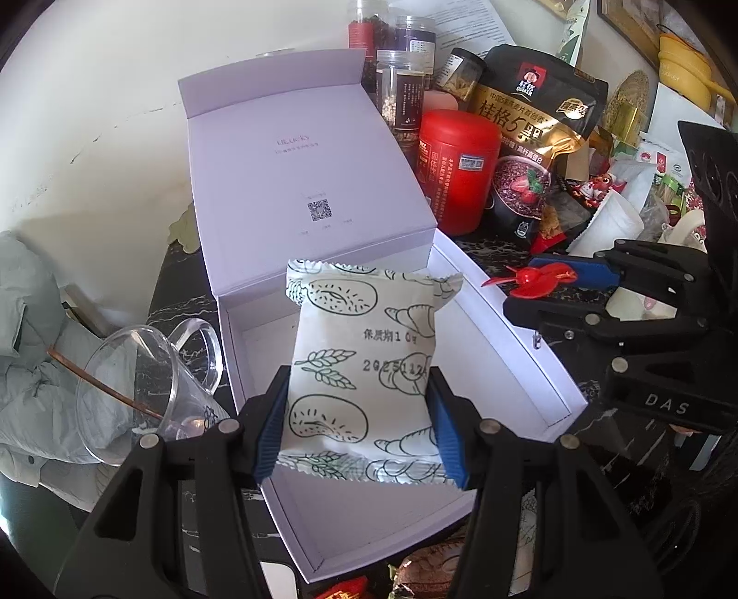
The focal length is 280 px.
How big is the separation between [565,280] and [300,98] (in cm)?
32.4

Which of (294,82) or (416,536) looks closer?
(416,536)

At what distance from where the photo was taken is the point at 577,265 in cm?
12.4

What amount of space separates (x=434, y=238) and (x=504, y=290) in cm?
10.6

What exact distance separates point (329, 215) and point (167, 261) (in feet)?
0.862

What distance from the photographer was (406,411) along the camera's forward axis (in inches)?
3.52

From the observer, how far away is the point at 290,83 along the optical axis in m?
0.261

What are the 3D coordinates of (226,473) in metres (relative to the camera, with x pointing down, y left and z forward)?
(0.043, 0.032, 0.053)

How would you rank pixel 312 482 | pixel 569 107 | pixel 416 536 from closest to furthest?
pixel 416 536 < pixel 312 482 < pixel 569 107

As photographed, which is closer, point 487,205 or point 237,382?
point 237,382

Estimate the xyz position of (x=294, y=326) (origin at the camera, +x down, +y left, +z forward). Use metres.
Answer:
(0.029, 0.062, 0.262)

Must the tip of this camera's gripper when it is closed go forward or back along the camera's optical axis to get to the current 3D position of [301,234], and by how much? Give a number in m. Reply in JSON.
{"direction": "forward", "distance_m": 0.109}

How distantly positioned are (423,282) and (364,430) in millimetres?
66

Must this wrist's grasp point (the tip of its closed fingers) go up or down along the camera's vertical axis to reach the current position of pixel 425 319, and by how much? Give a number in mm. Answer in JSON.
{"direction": "up", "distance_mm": 25}

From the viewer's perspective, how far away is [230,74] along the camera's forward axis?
214 mm

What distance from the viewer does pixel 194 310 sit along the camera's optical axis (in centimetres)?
27.9

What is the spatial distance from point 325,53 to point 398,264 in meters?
0.266

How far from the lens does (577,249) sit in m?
0.294

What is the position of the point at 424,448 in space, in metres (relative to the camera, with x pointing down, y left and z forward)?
(0.053, -0.022, 0.086)

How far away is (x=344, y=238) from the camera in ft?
0.812

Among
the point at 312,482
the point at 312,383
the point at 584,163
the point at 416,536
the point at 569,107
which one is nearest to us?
the point at 312,383

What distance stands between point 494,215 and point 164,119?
538 millimetres

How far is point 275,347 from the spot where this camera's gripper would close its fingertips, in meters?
0.140

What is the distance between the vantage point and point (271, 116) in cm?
25.7

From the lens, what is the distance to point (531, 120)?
257 mm

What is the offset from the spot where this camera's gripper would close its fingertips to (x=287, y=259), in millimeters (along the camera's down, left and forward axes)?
(-65, 61, 102)

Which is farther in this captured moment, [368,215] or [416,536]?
[368,215]
